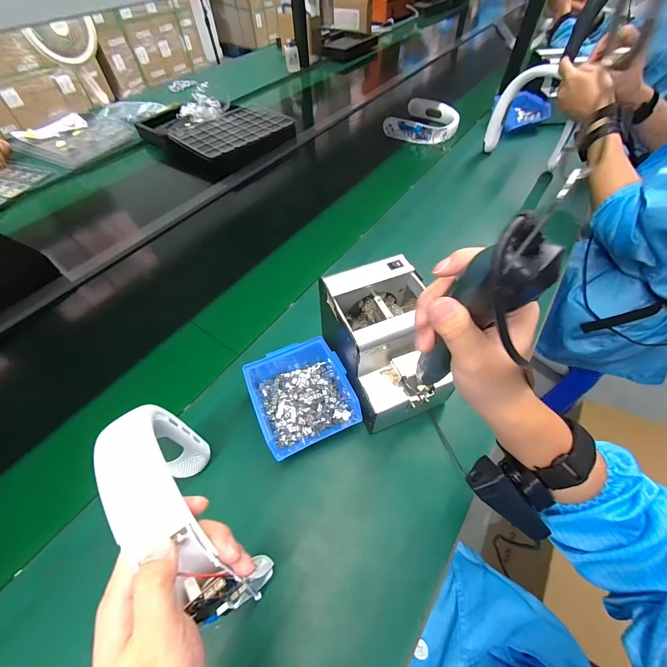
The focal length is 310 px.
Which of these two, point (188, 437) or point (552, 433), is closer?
point (552, 433)

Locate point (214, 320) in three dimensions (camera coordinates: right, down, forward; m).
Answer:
(-0.228, -0.024, 0.590)

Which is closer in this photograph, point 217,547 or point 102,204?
point 217,547

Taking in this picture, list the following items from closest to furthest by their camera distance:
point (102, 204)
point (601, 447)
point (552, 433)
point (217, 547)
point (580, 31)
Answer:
point (217, 547), point (552, 433), point (601, 447), point (580, 31), point (102, 204)

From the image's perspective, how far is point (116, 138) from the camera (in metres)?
0.98

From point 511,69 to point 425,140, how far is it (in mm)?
438

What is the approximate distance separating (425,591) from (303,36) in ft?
6.42

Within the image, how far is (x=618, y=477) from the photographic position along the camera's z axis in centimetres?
24.7

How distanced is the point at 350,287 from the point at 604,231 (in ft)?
1.94

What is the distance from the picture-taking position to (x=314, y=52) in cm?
149.5

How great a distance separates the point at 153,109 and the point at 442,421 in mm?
1359

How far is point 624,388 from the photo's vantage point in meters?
1.31

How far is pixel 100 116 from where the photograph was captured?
1.07 m

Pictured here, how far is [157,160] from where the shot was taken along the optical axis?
1120 mm

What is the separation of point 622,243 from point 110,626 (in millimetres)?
881

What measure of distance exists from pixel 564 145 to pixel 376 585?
1.04 meters

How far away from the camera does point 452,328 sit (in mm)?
199

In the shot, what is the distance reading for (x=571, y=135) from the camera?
765 millimetres

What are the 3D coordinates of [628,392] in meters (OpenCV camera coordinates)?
(1.244, 0.249, 1.303)

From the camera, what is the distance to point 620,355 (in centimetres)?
77.2

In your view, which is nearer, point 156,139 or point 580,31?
point 580,31

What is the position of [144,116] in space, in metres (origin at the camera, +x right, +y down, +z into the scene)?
(-0.632, -0.728, 1.034)

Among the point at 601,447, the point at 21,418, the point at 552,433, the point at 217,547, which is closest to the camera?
the point at 217,547
